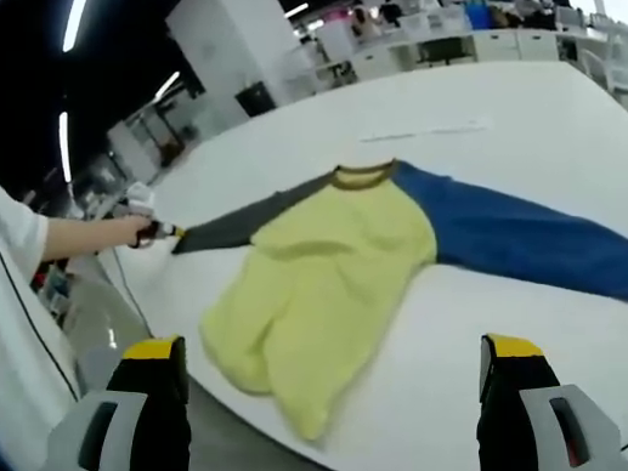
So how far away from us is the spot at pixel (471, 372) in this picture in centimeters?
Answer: Approximately 17.4 cm.
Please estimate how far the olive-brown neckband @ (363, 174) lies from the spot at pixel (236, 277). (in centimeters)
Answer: 28.9 cm or so.
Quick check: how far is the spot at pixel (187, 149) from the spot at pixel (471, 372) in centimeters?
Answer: Close to 671.3 cm.
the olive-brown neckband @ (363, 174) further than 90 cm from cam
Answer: nope
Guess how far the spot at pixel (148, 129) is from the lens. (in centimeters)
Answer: It's roughly 517.3 cm from the lens.
